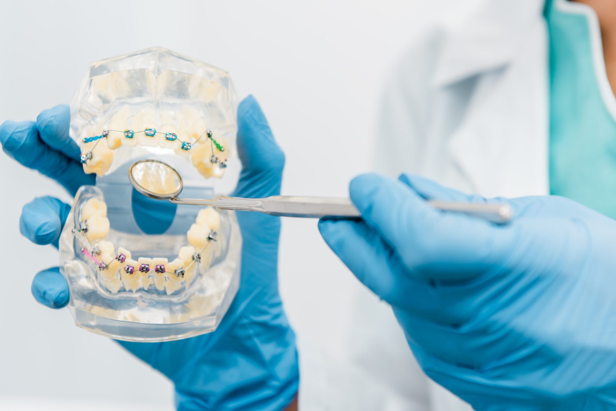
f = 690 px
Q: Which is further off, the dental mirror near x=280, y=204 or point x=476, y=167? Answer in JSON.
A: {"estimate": "point x=476, y=167"}
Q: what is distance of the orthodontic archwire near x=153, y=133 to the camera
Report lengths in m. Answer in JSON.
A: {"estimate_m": 0.292}
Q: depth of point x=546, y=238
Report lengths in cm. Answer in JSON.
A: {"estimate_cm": 25.4}
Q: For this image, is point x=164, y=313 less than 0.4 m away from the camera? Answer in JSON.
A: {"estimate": true}
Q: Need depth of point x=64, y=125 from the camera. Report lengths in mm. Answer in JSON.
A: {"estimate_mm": 312}
